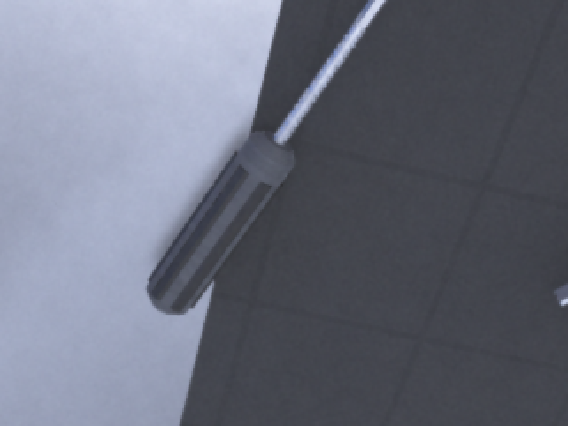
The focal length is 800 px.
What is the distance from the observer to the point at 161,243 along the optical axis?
0.25m

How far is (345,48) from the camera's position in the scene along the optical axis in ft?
0.68

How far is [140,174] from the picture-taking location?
23.7 centimetres

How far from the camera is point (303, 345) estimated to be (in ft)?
0.87

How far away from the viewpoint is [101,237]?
247 millimetres

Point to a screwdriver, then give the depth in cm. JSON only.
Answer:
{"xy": [241, 191], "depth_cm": 22.2}

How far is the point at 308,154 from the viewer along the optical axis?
0.23 m

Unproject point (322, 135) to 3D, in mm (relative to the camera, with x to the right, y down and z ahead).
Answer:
(11, -22, 230)

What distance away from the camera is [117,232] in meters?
0.25

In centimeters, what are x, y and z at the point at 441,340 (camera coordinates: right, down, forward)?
(5.2, 4.2, 26.3)

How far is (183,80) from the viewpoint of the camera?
0.734 ft
